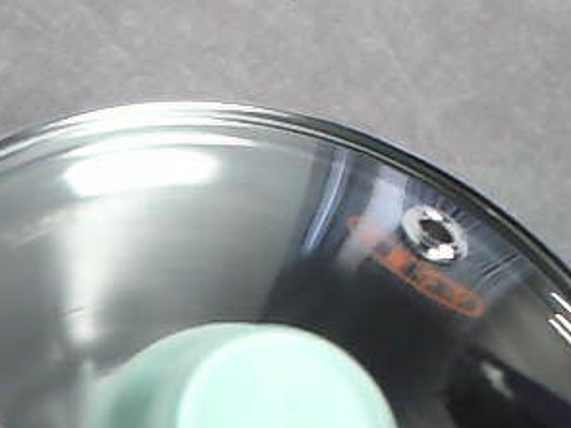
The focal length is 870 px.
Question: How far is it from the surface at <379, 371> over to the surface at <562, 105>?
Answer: About 264 millimeters apart.

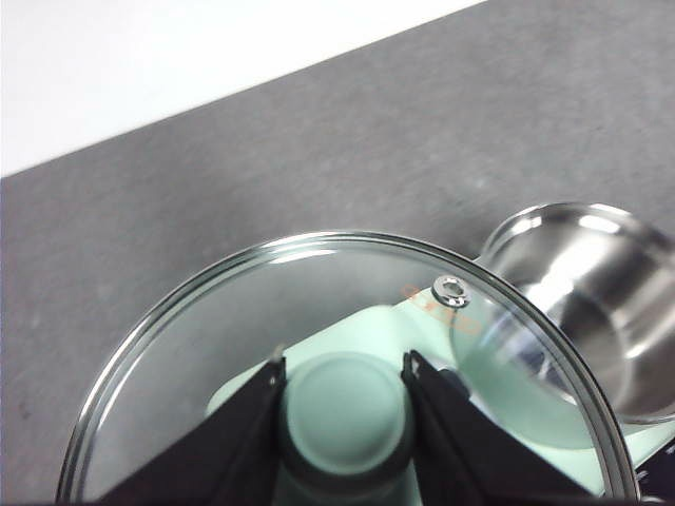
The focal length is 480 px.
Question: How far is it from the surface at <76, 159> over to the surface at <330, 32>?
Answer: About 349 millimeters apart.

